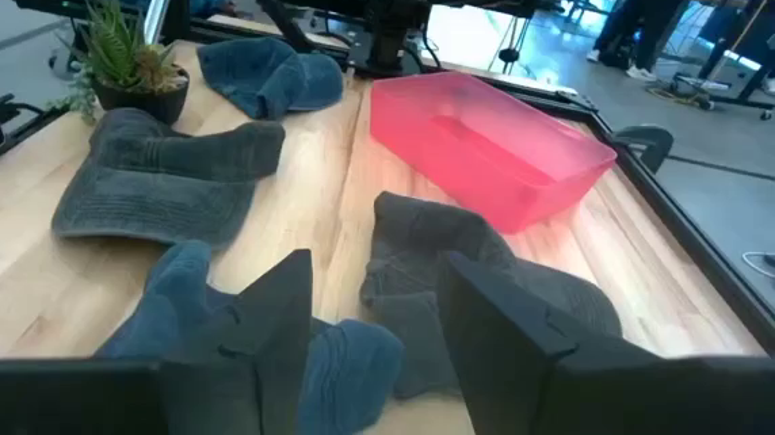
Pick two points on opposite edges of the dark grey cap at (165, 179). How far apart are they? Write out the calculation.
True size ≈ 15.8 cm
Opposite edges: (77, 170), (254, 188)
Apparent size = sqrt((254 - 77)^2 + (188 - 170)^2) = 178 px
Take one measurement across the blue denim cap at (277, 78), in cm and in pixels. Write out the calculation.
True size ≈ 19.8 cm
Opposite edges: (203, 78), (342, 78)
Apparent size = 342 - 203 = 139 px
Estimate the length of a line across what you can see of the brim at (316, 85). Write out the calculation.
True size ≈ 8.3 cm
Opposite edges: (316, 54), (316, 109)
Apparent size = 109 - 54 = 55 px
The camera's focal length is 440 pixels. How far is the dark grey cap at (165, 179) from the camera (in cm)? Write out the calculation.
Distance = focal length * true size / apparent size = 440 * 15.8 / 178 = 39.1 cm
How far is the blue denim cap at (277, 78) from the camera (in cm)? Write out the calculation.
Distance = focal length * true size / apparent size = 440 * 19.8 / 139 = 62.7 cm
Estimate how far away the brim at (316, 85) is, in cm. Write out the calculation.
Distance = focal length * true size / apparent size = 440 * 8.3 / 55 = 66.4 cm
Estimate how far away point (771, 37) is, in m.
3.74
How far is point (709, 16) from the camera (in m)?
4.00
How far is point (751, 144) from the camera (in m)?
3.23
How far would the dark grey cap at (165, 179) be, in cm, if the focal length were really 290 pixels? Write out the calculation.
Distance = focal length * true size / apparent size = 290 * 15.8 / 178 = 25.7 cm
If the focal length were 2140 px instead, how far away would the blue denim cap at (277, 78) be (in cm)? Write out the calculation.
Distance = focal length * true size / apparent size = 2140 * 19.8 / 139 = 304.8 cm
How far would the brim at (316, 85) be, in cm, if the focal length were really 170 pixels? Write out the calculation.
Distance = focal length * true size / apparent size = 170 * 8.3 / 55 = 25.7 cm
